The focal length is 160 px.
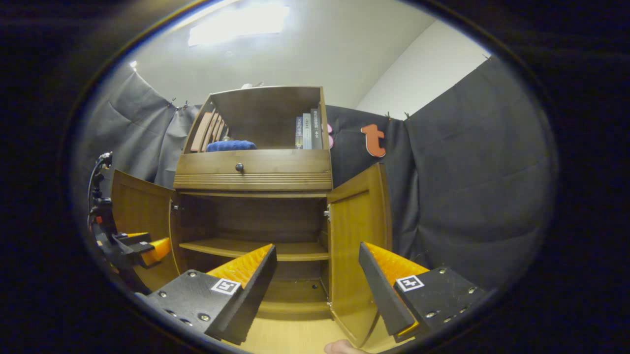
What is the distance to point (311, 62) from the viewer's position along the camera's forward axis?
61.14 inches

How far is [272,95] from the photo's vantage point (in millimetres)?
687

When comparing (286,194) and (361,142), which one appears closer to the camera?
(286,194)

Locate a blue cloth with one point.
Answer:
(231, 146)

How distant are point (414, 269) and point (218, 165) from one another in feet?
1.793

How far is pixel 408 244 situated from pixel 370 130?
3.147 ft

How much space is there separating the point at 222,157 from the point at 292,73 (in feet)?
6.727

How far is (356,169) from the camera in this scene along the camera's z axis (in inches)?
37.62

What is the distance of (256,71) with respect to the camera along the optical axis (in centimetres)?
157.3

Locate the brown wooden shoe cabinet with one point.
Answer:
(253, 179)

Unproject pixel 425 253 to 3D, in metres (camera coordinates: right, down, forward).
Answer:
(0.744, 0.564, 0.774)

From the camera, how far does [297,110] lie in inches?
31.79

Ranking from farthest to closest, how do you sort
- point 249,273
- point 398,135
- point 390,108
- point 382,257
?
point 390,108 → point 398,135 → point 382,257 → point 249,273

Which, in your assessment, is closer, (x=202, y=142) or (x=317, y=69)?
(x=202, y=142)

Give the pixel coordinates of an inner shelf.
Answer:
(250,246)

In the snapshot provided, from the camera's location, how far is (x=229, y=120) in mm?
828

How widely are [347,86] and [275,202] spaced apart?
87.96 inches

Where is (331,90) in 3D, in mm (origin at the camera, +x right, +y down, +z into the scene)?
(248, -1587, 2067)

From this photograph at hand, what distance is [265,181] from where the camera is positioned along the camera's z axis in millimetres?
453

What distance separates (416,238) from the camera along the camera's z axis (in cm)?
87.2
